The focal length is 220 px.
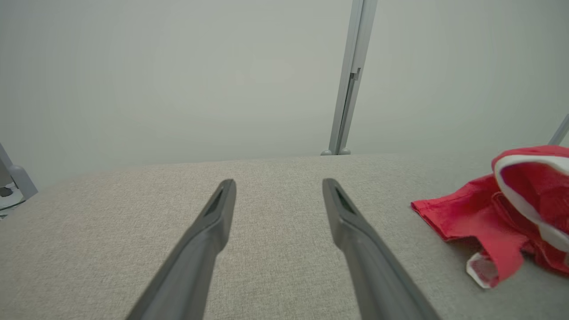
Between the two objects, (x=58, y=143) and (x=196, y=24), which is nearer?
(x=196, y=24)

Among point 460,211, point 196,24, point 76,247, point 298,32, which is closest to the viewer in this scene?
point 76,247

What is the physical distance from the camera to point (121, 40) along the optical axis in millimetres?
511

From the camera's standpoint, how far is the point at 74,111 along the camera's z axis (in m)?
0.562

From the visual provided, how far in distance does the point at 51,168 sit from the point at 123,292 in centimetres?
70.8

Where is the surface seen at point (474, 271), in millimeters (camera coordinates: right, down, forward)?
(182, 111, 204)

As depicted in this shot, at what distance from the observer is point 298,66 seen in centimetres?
61.9

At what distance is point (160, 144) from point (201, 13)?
0.376 m

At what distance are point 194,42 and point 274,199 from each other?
1.554ft

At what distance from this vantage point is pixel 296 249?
22.6cm

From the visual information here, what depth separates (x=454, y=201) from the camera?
262mm

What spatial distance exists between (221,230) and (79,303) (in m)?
0.196

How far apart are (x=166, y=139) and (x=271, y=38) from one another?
0.414 meters

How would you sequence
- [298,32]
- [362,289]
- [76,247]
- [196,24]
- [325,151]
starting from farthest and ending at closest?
[325,151], [298,32], [196,24], [76,247], [362,289]

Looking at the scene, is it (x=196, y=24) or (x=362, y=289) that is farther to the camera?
(x=196, y=24)

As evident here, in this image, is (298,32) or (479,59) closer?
(298,32)

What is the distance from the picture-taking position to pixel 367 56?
64.9cm

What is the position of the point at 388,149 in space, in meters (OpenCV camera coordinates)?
(0.386, -0.022, 0.822)

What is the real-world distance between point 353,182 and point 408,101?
1.819 ft

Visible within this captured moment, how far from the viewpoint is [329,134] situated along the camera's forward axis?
744 millimetres

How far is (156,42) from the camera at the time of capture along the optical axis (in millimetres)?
528

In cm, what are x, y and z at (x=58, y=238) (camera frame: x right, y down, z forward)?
(-25.1, 9.2, 23.3)

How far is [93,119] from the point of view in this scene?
0.581 metres
